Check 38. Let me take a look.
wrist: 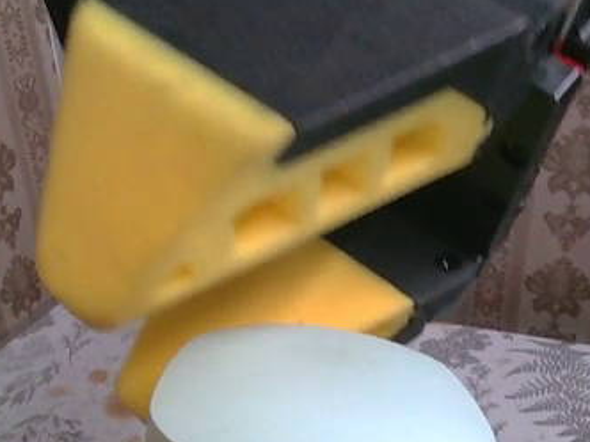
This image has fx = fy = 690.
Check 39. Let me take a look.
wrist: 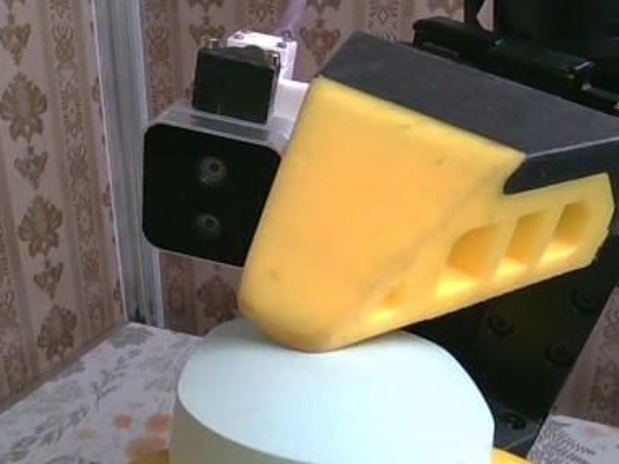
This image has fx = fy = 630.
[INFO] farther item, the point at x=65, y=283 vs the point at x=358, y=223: point at x=65, y=283
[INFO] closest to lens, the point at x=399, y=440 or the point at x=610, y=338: point at x=399, y=440
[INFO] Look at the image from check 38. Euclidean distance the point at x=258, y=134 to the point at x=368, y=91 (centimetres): 1.4
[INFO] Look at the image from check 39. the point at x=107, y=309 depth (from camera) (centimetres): 85.3
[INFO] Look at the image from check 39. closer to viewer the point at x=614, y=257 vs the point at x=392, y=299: point at x=392, y=299
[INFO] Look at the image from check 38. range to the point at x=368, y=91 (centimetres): 7.9
